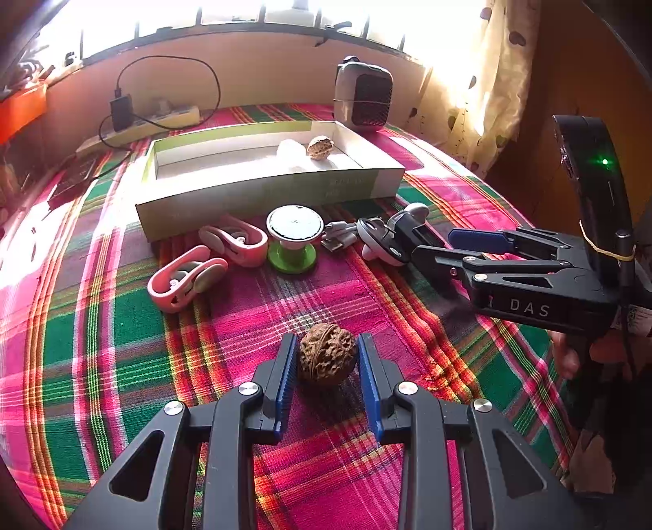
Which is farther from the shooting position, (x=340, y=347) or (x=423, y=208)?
(x=423, y=208)

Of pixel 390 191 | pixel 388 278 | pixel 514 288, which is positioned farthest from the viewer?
pixel 390 191

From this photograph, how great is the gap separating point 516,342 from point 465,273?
96mm

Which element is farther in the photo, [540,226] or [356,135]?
[540,226]

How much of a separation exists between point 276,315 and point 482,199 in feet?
1.14

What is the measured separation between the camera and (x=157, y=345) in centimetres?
11.4

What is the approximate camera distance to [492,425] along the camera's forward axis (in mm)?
52

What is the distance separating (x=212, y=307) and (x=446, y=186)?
326mm

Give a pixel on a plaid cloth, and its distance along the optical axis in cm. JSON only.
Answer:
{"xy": [228, 334], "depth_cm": 12.8}

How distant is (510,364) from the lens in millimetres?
140

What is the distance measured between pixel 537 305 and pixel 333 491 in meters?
0.13

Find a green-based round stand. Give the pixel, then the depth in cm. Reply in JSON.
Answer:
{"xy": [294, 241], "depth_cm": 13.8}

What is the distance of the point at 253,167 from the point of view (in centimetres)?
24.7

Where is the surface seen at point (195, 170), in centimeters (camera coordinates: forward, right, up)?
(23.0, -14.2, 11.6)

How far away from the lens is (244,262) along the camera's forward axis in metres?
0.15

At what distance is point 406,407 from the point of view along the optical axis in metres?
0.07

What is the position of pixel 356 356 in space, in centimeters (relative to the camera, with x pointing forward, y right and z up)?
(11.2, 1.4, -3.7)

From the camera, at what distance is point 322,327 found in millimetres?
118

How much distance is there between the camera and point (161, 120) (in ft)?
1.01

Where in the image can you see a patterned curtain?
(493, 82)

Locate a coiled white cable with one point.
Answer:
(340, 239)
